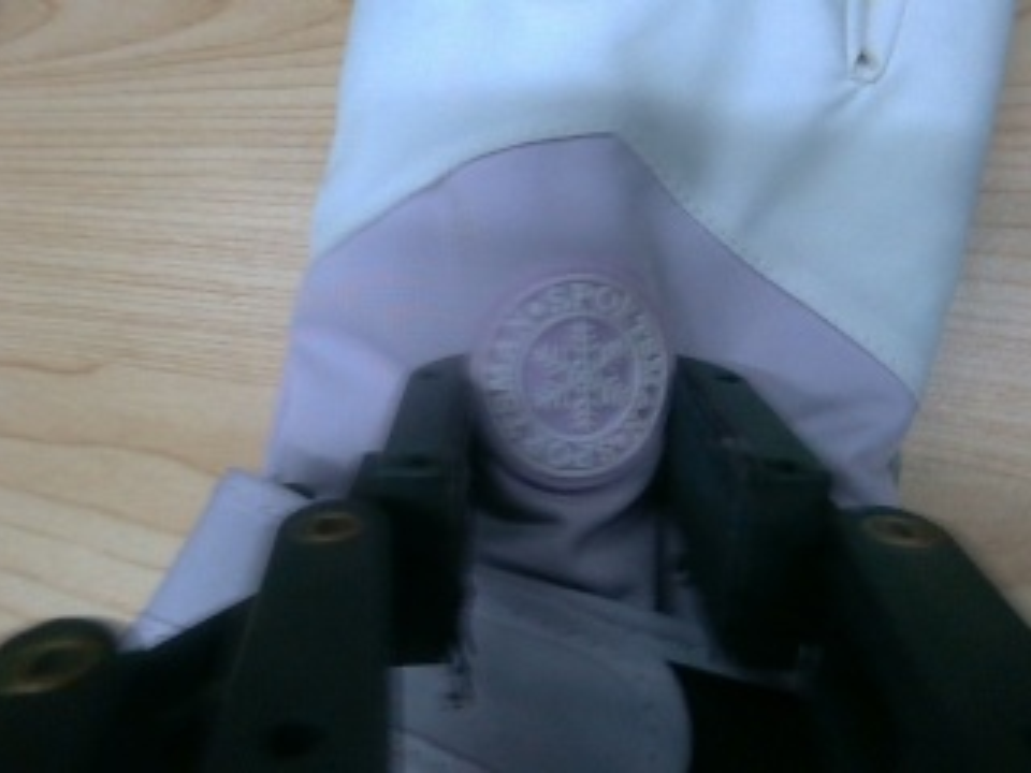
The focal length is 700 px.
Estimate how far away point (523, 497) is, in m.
0.090
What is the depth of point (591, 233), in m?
0.096
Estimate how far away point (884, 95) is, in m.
0.097
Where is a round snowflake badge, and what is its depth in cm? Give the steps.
Location: (571, 355)
Endpoints: (542, 286), (606, 478)
Size in pixels = √((606 − 542)² + (478 − 286)²) = 202 px
Real size ≈ 2.6 cm
Distance = focal length × real size ÷ size in pixels = 700 × 2.6 ÷ 202 = 9.0 cm
